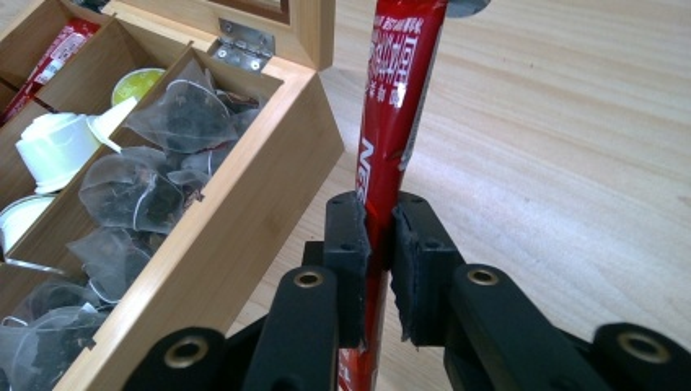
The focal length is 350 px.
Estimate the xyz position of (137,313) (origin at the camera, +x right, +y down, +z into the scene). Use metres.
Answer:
(-0.081, 0.046, 0.138)

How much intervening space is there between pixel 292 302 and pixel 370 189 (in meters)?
0.04

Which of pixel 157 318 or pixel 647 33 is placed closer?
pixel 157 318

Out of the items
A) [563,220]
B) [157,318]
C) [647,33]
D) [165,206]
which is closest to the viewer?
[157,318]

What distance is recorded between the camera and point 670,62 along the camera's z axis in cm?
21.8

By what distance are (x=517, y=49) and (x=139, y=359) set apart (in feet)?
0.93

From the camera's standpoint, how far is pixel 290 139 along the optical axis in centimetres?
17.8

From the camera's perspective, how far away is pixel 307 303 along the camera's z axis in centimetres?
6.4

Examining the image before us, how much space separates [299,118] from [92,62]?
0.15 meters

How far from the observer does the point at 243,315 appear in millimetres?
205

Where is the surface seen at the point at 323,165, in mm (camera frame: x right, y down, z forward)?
(-13, -19, 220)

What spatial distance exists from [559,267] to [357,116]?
152mm

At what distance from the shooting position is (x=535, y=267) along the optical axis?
187mm

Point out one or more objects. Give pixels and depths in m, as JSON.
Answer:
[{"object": "sachet", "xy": [395, 105], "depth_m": 0.080}, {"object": "box", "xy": [245, 212], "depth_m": 0.170}]

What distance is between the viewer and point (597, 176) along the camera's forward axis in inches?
7.84

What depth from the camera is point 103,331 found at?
0.14 meters

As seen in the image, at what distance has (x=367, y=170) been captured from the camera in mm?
92

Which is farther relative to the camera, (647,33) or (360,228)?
(647,33)
